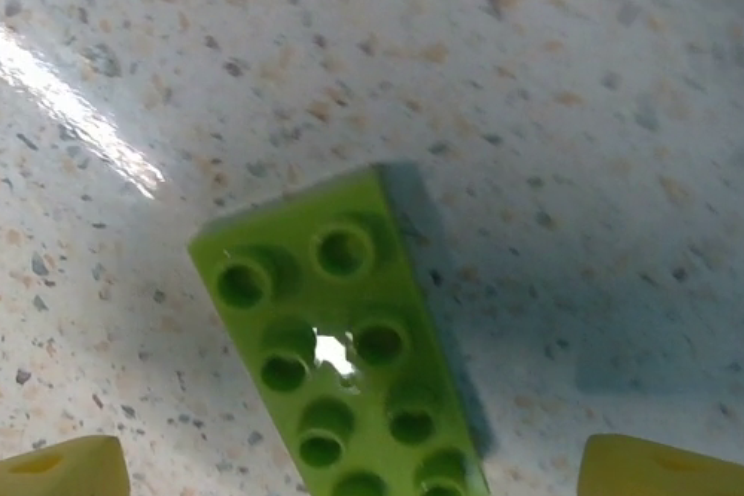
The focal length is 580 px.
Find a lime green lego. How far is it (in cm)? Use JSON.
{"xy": [305, 274], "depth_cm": 9.0}
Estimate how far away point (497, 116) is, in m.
0.090
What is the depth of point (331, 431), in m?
0.096
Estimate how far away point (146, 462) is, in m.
0.119
